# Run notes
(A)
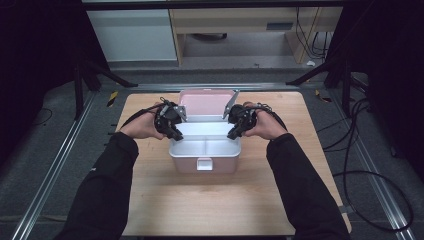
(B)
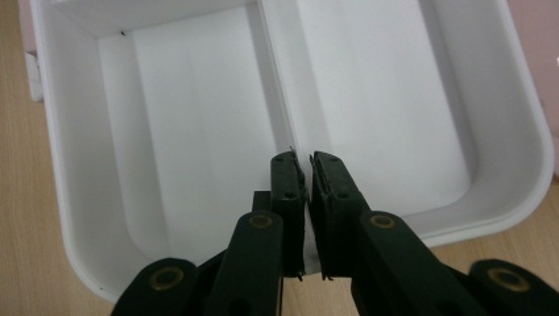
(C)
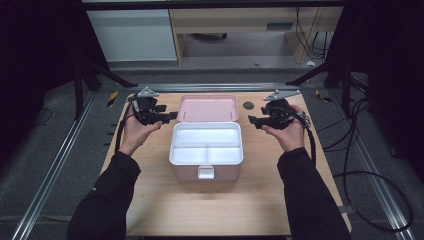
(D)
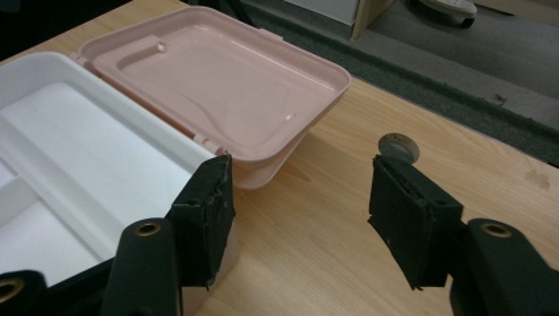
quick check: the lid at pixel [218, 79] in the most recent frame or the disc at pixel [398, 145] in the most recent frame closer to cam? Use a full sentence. Looking at the lid at pixel [218, 79] in the most recent frame and the disc at pixel [398, 145] in the most recent frame, what sits nearer the lens is the lid.
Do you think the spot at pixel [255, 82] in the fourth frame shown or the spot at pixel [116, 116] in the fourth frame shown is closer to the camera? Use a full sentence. For the spot at pixel [255, 82] in the fourth frame shown versus the spot at pixel [116, 116] in the fourth frame shown, closer to the camera is the spot at pixel [116, 116] in the fourth frame shown.
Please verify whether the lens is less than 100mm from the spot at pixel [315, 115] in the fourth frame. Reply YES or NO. NO
